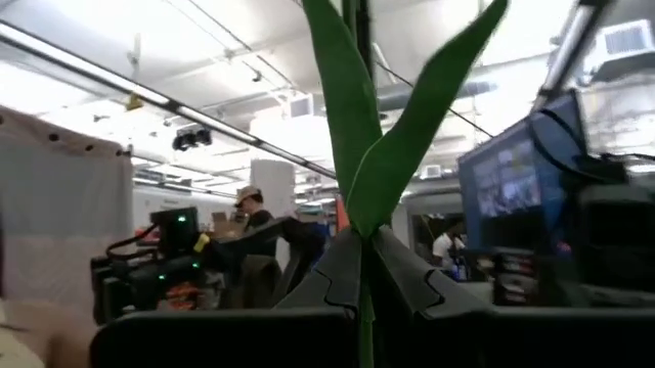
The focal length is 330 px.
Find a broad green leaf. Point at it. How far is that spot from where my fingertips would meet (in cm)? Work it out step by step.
Where the fingertips would meet: at (363, 241), depth ≈ 10.9 cm
Broad green leaf: at (349, 90), depth ≈ 11.3 cm
Ahead = object depth − fingertip depth = 11.3 − 10.9 = 0.4 cm
Right of the fingertips ≈ -0.4 cm
Down from the fingertips ≈ -5.1 cm
Straight-line distance = √(ahead² + right² + down²) = √(0.4² + (-0.4)² + (-5.1)²) = 5.1 cm
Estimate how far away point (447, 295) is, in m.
0.062
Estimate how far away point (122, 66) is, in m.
3.184
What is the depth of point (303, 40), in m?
3.178
